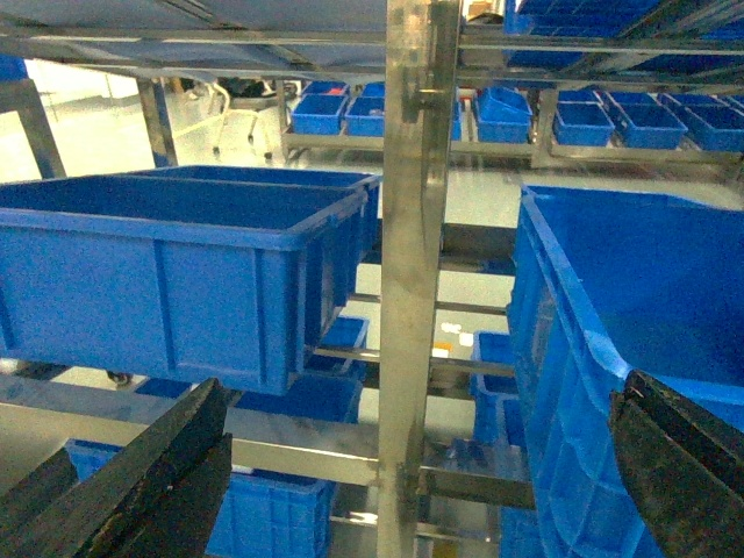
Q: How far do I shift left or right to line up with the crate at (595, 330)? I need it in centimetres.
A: Right: 12.1 cm.
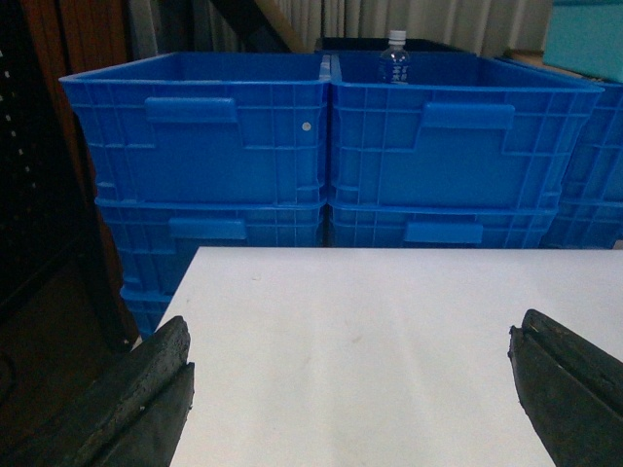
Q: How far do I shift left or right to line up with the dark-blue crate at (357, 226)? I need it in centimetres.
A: Right: 4.5 cm.
